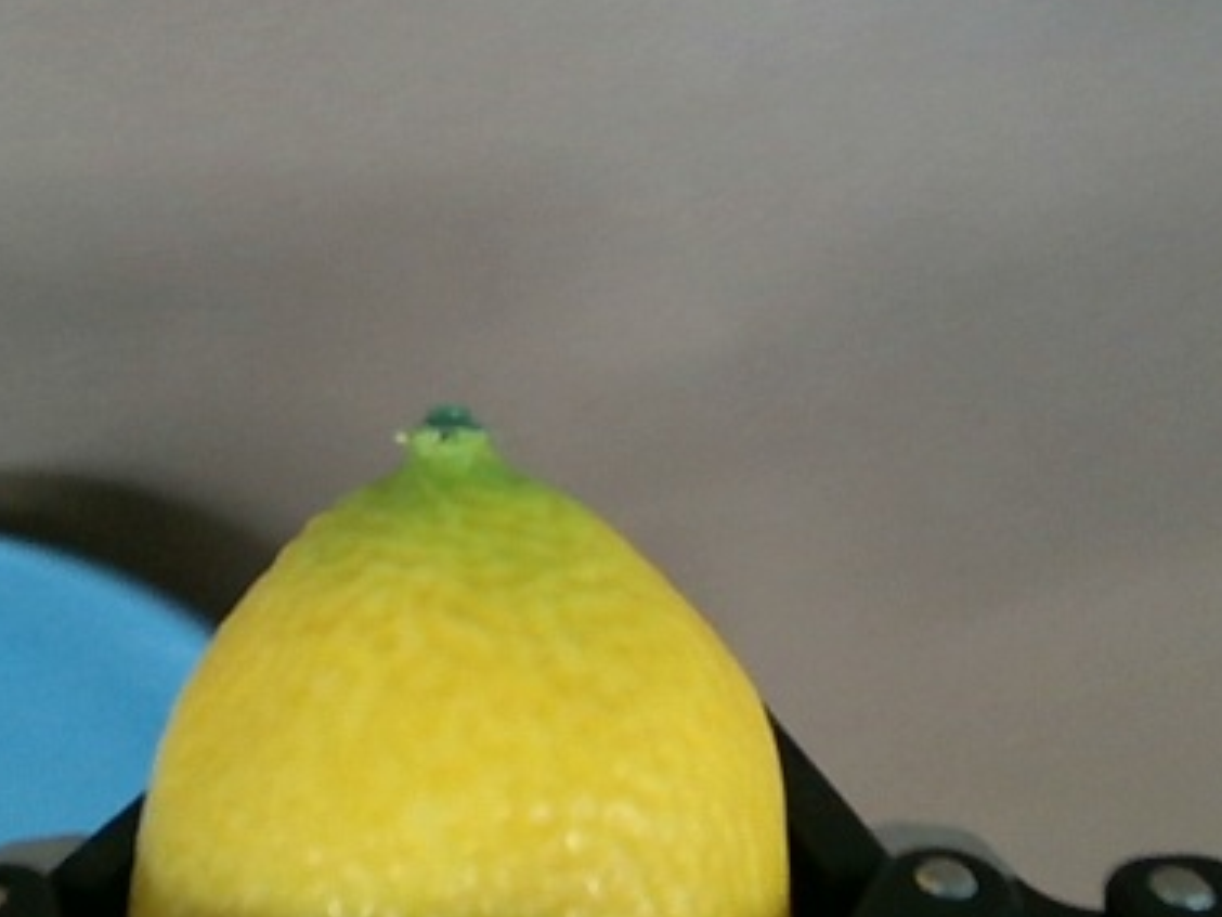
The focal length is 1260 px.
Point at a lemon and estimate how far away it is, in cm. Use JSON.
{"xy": [463, 808], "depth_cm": 8.9}
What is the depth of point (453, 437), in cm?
12.2
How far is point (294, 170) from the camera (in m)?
0.248
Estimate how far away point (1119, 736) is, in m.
0.284
